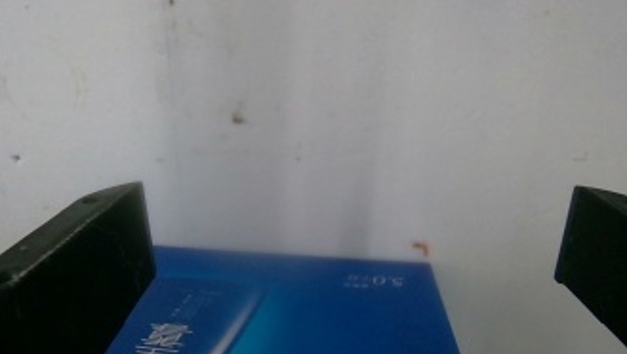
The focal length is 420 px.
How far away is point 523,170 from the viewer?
23.6cm

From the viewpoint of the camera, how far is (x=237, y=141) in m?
0.252

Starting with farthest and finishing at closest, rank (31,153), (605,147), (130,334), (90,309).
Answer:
(31,153), (605,147), (130,334), (90,309)

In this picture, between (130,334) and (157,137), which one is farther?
(157,137)

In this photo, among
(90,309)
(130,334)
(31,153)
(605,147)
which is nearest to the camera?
(90,309)

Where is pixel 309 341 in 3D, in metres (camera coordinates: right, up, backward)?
(-0.002, -0.070, -0.175)

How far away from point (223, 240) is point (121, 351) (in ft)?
0.355

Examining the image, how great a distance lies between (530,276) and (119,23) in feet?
0.950

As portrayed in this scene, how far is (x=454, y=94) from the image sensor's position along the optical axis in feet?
0.758

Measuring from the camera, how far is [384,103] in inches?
9.32

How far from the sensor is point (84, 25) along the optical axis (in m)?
0.246

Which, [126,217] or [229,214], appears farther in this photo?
[229,214]

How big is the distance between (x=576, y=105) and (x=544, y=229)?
72mm

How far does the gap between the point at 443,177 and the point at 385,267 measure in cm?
6.3

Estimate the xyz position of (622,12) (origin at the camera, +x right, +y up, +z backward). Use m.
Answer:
(0.159, 0.085, -0.212)

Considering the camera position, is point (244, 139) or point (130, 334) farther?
point (244, 139)

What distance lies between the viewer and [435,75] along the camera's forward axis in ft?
0.754

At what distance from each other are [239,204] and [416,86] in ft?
0.419

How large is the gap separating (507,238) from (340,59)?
145mm

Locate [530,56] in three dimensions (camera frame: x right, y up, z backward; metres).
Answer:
(0.117, 0.065, -0.222)

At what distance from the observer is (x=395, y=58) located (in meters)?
0.230

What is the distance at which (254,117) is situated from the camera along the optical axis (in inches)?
9.72

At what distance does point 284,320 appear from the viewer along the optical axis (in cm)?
18.9
